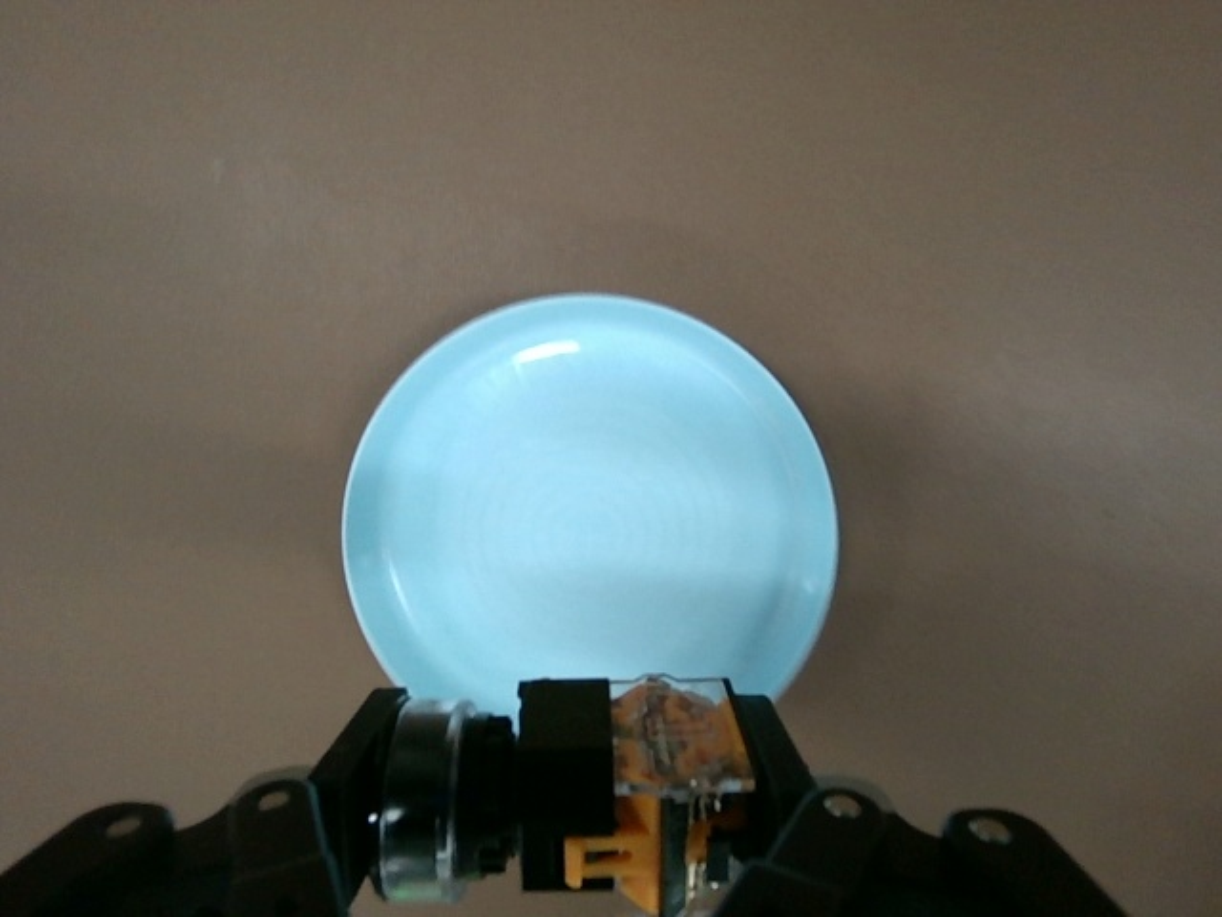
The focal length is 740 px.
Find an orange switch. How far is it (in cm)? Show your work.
Position in the image: (659, 761)
Endpoints: (615, 774), (744, 815)
Size in pixels = sqrt((744 - 615)^2 + (815 - 774)^2) = 135 px
True size: about 2.3 cm
Distance from the camera = focal length * true size / size in pixels = 740 * 2.3 / 135 = 12.6 cm
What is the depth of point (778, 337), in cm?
28.1
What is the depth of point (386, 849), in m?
0.121
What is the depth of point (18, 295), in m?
0.284
